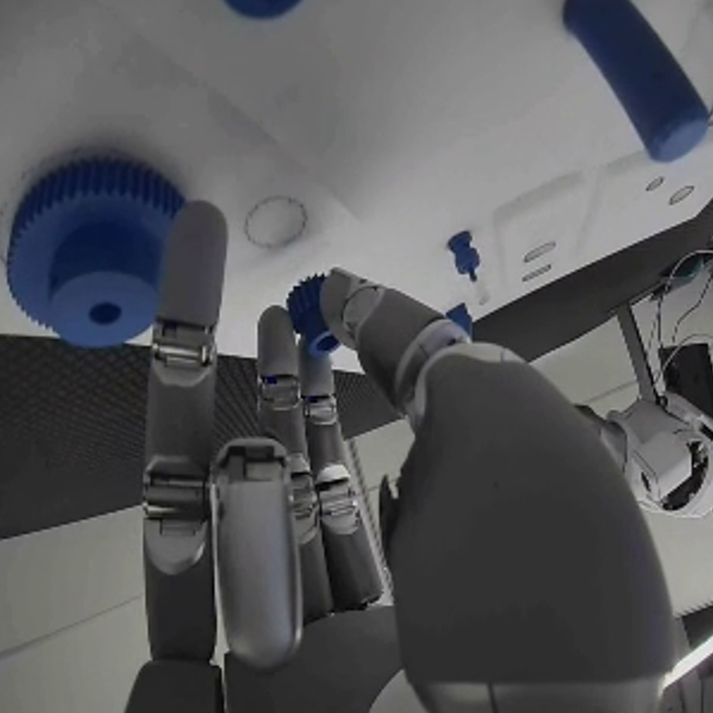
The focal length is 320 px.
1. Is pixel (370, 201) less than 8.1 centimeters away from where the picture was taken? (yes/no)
No.
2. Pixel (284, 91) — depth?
Approximately 7.3 centimeters.
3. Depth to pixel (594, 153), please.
Approximately 12.6 centimeters.
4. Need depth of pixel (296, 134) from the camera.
Approximately 8.7 centimeters.
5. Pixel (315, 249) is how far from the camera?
Approximately 14.0 centimeters.
